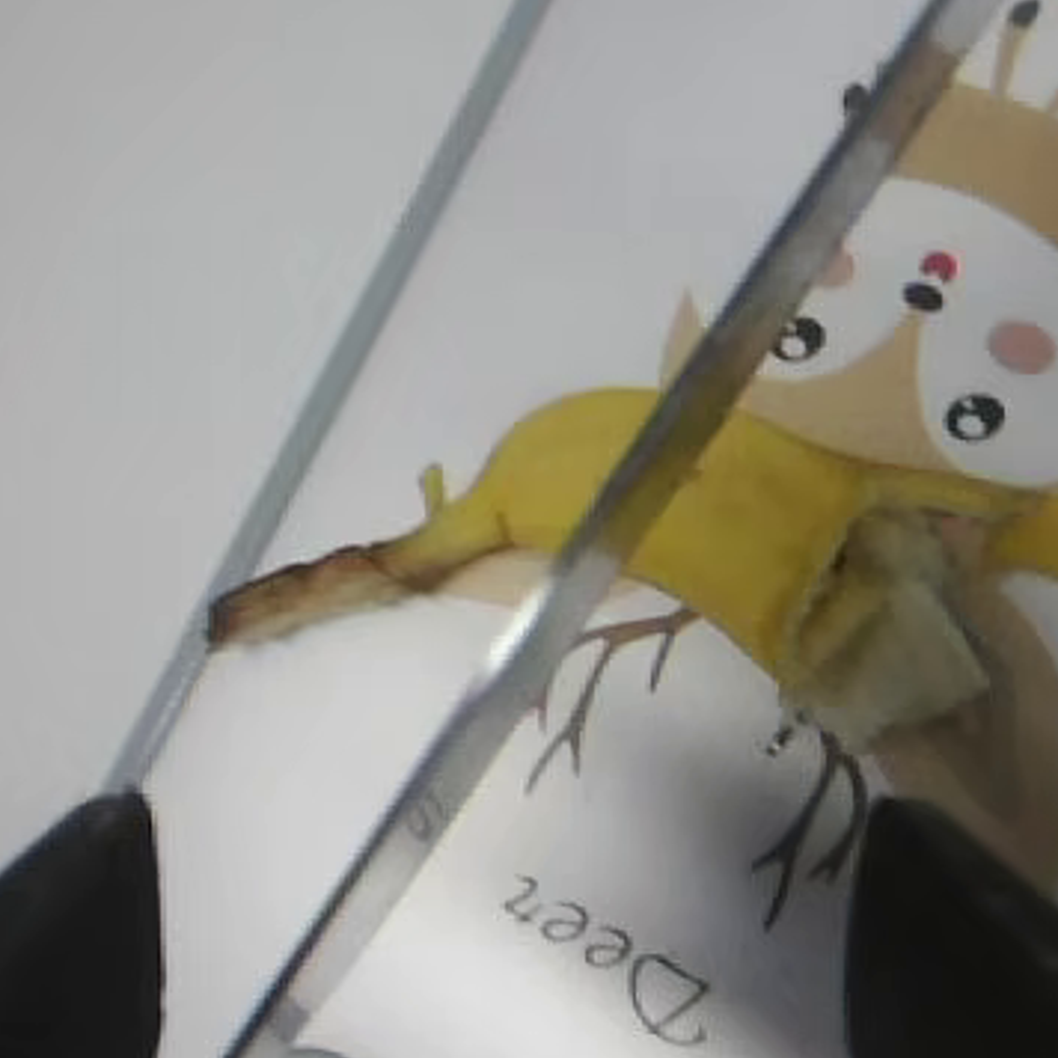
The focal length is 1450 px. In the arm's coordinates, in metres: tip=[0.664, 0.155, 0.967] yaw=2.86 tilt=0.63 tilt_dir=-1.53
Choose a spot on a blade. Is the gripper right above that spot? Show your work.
Blade: pixel (931, 43)
Spot straight below the gripper: (692, 892)
Offset right in the picture ≈ 0.056 m
Offset up in the picture ≈ 0.174 m
Picture right, in the arm's axes = (cos(yaw), sin(yaw)) = (cos(2.86), sin(2.86)) = (-0.961, 0.278)
Picture up, in the arm's axes = (-sin(yaw), cos(yaw)) = (-0.278, -0.961)
Move = offset right * picture right + offset up * picture up = 0.056 * (-0.961, 0.278) + 0.174 * (-0.278, -0.961) = (-0.102, -0.152) m
Goal = tip + move = (0.664, 0.155) + (-0.102, -0.152) = (0.562, 0.003) m
Length of the move = sqrt((-0.102)^2 + (-0.152)^2) = 0.183 m
Lined up (within 0.02 m)? 0.183 >= 0.02, so no
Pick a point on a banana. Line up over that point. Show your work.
Banana: pixel (827, 557)
Spot straight below the gripper: (692, 892)
Offset right in the picture ≈ 0.029 m
Offset up in the picture ≈ 0.061 m
Picture right, in the arm's axes = (cos(yaw), sin(yaw)) = (cos(2.86), sin(2.86)) = (-0.961, 0.278)
Picture up, in the arm's axes = (-sin(yaw), cos(yaw)) = (-0.278, -0.961)
Move = offset right * picture right + offset up * picture up = 0.029 * (-0.961, 0.278) + 0.061 * (-0.278, -0.961) = (-0.045, -0.051) m
Goal = tip + move = (0.664, 0.155) + (-0.045, -0.051) = (0.619, 0.104) m
Length of the move = sqrt((-0.045)^2 + (-0.051)^2) = 0.068 m
Already lined up (within 0.02 m)? 0.068 >= 0.02, so no
